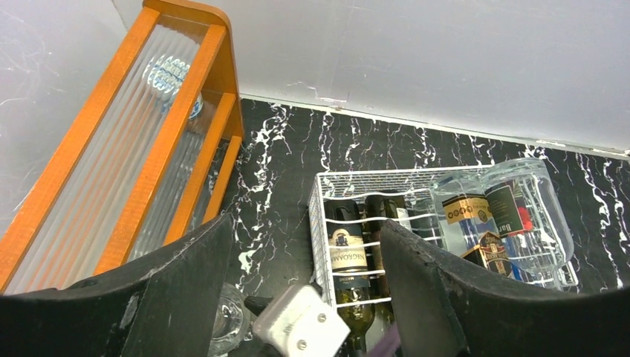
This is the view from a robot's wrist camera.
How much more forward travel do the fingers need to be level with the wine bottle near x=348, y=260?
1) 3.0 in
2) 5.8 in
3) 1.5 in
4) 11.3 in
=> 2)
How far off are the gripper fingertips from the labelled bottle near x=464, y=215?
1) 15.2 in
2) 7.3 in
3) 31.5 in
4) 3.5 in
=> 1)
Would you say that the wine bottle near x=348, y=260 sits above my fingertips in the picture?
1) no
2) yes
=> 1)
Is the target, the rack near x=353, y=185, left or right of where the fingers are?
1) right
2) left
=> 1)
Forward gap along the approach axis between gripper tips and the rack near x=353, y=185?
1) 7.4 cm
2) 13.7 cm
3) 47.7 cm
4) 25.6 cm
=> 4)
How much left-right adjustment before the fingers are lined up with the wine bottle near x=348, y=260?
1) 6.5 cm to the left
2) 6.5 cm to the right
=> 2)
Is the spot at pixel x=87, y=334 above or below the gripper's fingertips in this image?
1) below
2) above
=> 1)
